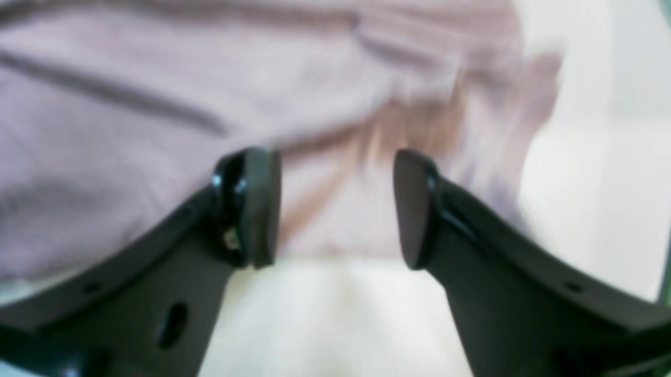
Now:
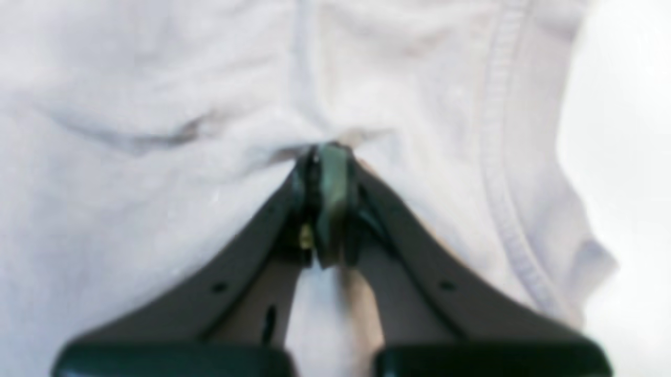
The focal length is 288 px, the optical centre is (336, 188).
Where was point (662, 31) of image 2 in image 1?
[547, 231]
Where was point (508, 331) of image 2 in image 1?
on the gripper
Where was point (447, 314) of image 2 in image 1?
on the gripper
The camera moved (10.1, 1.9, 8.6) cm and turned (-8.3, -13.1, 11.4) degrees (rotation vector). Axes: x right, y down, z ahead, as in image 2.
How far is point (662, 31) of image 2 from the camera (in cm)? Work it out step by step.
In image 1: (547, 231)
Lens distortion: too large to triangulate
Estimated depth ≈ 9.2 cm
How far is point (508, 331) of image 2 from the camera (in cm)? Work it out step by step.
In image 1: it moves with the camera, so can't triangulate
Estimated depth ≈ 4.8 cm
